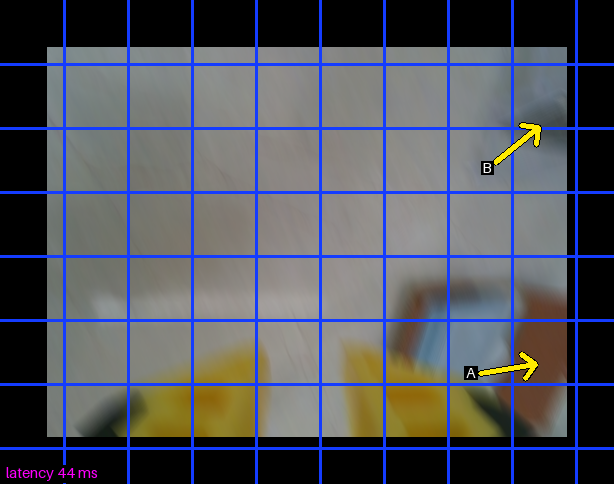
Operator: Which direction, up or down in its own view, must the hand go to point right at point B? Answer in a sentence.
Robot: To aim directly at point B, the end effector must shift, in its own camera frame, up.
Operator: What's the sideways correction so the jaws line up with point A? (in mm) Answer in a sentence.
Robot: To be in line with point A, the fingertips should slide 168 mm right.
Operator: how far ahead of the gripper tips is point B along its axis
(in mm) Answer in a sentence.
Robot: To be level with point B, the gripper must still advance 96 mm.
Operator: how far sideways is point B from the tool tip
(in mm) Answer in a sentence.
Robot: To line the gripper up with point B, it needs to move 116 mm right.
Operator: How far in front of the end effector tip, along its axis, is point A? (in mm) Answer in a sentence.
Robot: The fingertips would draw even with point A after a forward move of 98 mm.
